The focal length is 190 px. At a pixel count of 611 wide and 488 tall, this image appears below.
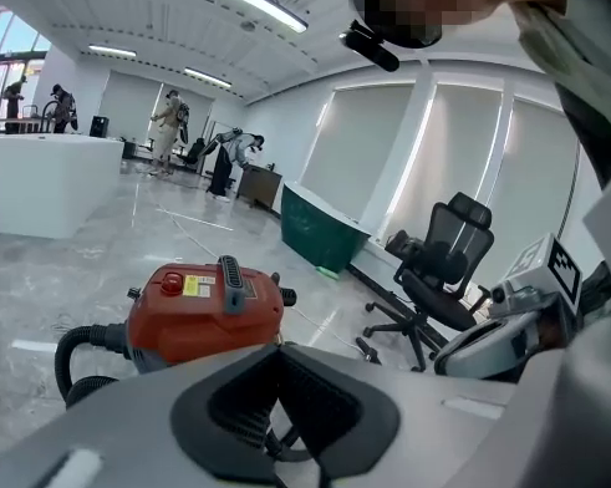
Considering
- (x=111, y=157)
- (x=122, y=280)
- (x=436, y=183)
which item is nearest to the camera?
(x=122, y=280)

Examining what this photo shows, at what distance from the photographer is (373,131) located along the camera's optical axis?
7.715 feet

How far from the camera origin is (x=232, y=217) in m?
2.278

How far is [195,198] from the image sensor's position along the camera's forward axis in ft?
8.007

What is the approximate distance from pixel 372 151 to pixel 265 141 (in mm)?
2755

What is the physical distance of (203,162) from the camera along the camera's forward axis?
16.505 feet

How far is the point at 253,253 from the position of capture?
5.095 ft

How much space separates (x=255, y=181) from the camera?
334.8cm

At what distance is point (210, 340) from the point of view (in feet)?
0.753

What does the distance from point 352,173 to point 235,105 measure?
4.791 meters

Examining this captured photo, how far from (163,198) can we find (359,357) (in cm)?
253.4

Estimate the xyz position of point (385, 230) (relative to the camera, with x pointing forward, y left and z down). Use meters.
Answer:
(2.217, -0.956, -0.160)

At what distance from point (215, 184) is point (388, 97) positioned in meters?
2.991

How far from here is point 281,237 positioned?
2.253 m

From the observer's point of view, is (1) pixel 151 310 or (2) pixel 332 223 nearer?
(1) pixel 151 310

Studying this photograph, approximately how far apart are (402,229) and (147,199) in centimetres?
277.1

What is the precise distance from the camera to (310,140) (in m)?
3.136

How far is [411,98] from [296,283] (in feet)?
8.081

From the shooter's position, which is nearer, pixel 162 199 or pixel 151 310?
pixel 151 310

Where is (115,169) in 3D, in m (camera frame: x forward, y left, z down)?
(1.269, 1.896, -0.805)

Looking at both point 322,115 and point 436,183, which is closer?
point 436,183

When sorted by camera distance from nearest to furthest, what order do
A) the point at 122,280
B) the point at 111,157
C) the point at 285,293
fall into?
the point at 285,293 → the point at 122,280 → the point at 111,157

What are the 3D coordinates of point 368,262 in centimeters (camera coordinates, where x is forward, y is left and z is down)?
(206.1, -70.5, 19.5)
